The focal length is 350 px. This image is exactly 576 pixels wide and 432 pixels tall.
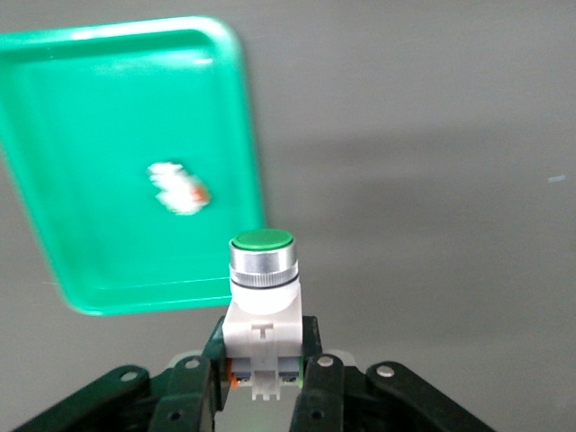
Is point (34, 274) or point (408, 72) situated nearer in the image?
point (408, 72)

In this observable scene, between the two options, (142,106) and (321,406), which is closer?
(321,406)

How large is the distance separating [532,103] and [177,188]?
0.414 m

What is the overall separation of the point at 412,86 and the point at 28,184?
0.440 m

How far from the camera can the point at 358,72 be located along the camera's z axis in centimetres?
37.7

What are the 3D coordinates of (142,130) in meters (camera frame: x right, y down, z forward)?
(-0.168, -0.102, 0.393)

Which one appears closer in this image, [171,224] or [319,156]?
[319,156]

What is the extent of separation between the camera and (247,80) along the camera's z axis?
377 mm

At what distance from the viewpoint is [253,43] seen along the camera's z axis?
0.363 m

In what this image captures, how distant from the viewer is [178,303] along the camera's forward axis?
0.457 meters

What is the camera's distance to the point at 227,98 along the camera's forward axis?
0.381 metres

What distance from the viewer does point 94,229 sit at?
1.437 feet

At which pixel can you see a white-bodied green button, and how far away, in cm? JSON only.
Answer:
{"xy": [263, 298], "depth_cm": 13.5}

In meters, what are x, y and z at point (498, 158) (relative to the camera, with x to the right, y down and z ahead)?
(0.251, -0.074, 0.419)

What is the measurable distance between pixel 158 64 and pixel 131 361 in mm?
424

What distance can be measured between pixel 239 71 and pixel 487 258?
398mm

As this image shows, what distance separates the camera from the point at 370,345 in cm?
52.6

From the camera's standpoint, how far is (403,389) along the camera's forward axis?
100 mm
